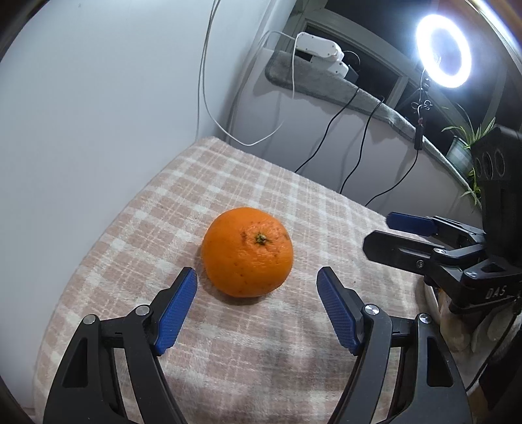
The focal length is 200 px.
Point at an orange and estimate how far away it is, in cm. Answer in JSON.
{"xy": [247, 252], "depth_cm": 12.9}
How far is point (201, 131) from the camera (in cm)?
31.4
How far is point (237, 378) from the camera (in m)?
0.105
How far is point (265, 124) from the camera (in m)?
0.452
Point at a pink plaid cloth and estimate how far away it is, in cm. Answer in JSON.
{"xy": [228, 342], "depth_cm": 12.3}
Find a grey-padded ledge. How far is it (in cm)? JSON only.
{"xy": [326, 85], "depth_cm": 35.5}
